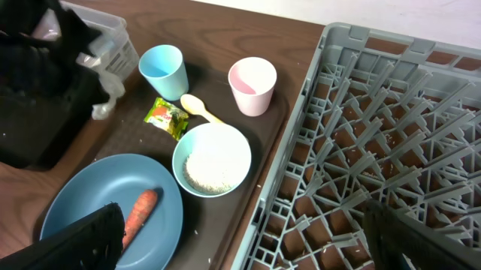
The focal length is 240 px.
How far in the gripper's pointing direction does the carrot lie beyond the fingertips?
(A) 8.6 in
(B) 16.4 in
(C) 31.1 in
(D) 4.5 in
(A) 8.6 in
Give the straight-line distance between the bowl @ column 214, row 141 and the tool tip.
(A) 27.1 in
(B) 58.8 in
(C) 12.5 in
(C) 12.5 in
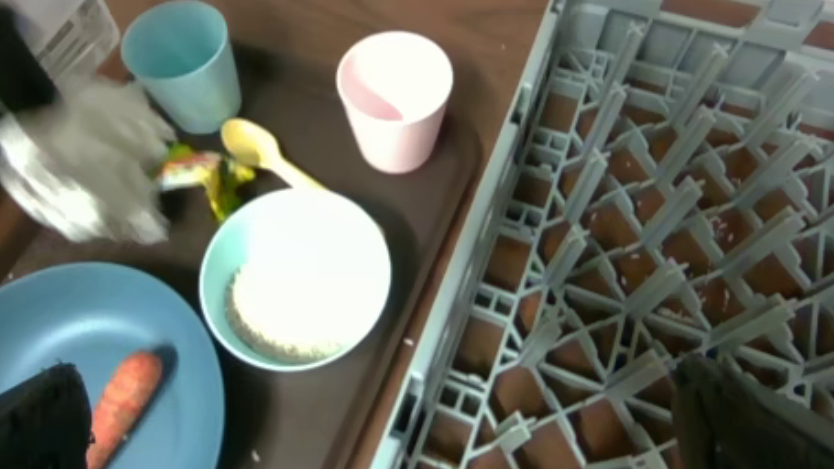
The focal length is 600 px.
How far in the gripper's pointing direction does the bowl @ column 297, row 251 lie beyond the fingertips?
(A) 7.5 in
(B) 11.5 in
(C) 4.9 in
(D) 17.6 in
(B) 11.5 in
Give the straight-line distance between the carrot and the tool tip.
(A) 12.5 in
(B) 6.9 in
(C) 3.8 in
(A) 12.5 in
